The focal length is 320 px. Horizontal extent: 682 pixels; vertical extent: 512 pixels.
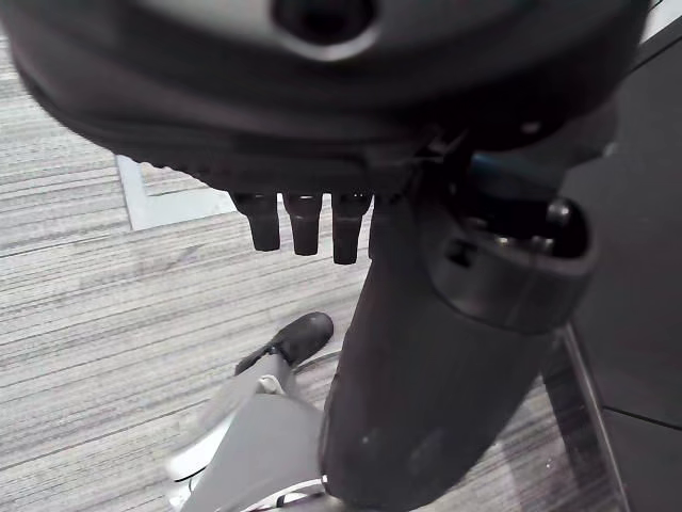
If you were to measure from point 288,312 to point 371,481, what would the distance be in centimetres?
52.4

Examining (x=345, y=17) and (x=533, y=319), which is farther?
(x=533, y=319)

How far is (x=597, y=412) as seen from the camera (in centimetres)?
44.3

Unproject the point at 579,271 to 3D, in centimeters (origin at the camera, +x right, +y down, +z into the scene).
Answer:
(4.5, 0.1, 6.1)

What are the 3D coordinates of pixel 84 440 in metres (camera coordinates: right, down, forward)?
(-0.425, 0.286, 0.520)

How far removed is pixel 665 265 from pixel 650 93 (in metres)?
0.166

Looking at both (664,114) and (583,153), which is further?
(664,114)

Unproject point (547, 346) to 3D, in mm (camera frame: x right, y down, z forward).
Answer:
(48, 19, 75)

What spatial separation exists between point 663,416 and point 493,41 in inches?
19.87

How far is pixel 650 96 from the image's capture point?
292 millimetres

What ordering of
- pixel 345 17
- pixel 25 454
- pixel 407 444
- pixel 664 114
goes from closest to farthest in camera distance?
pixel 345 17
pixel 407 444
pixel 664 114
pixel 25 454

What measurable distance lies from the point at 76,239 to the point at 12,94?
0.289m

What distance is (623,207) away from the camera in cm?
34.1

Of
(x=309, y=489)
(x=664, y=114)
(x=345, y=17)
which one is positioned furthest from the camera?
(x=664, y=114)

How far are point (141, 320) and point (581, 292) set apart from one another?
64.3 centimetres

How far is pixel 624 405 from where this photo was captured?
1.304 feet

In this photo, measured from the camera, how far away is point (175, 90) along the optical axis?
0.049m

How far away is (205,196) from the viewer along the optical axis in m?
0.617

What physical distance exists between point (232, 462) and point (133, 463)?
0.491m

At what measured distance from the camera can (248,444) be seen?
0.206 meters

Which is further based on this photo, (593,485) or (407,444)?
(593,485)

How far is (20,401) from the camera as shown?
1.649 feet

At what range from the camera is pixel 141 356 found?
553mm
